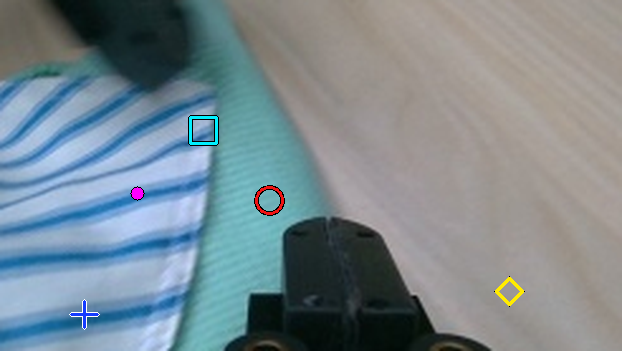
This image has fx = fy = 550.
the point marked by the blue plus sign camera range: 5.0 inches.
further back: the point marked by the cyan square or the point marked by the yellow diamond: The point marked by the cyan square.
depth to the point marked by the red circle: 6.3 inches.
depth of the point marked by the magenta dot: 6.3 inches.
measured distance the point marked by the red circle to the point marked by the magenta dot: 1.5 inches.
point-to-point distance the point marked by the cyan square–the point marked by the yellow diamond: 3.9 inches.
